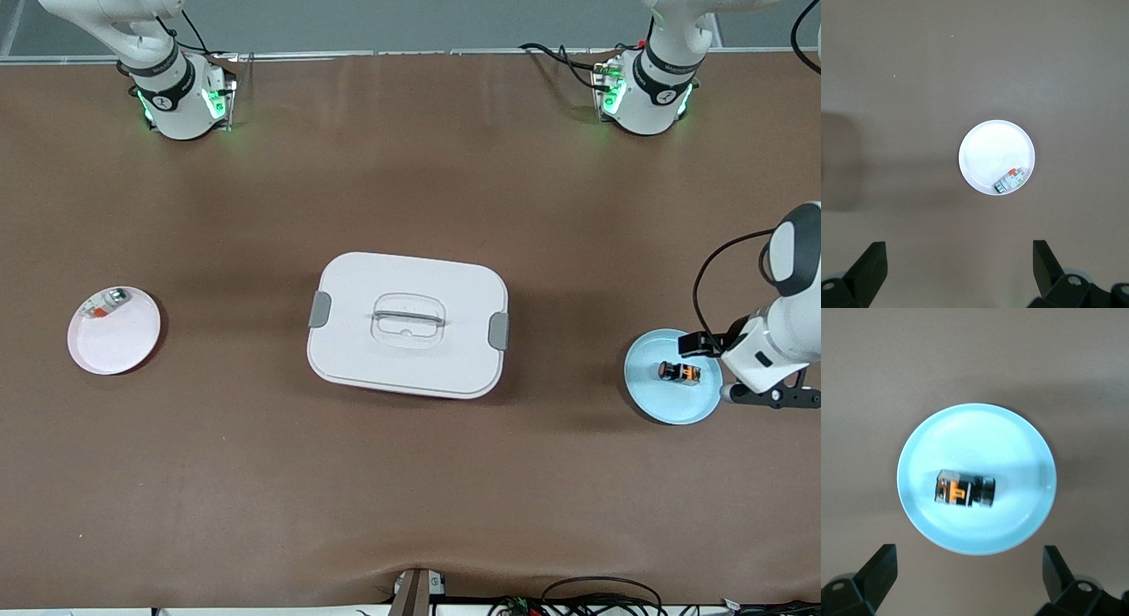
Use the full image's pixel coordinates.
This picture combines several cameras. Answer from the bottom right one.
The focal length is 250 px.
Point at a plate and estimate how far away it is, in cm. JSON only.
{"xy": [1029, 455], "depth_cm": 29.2}
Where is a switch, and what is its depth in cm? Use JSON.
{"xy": [965, 490], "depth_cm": 27.5}
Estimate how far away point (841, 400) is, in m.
0.285
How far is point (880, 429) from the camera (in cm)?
29.3
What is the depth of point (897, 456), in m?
0.302
